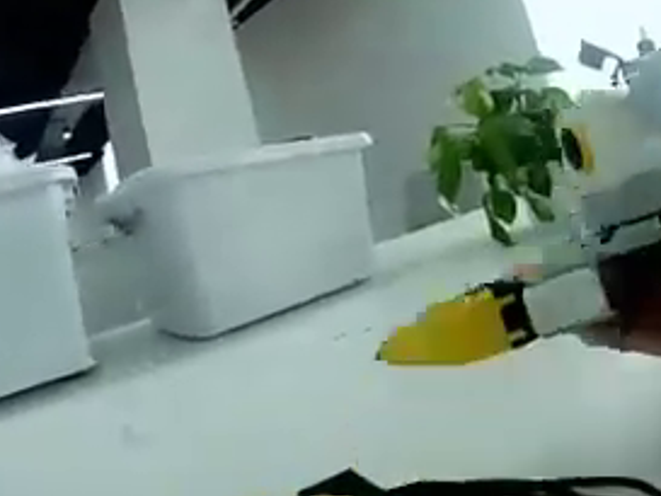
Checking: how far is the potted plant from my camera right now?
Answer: ~0.80 m
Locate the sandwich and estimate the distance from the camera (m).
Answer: no sandwich visible
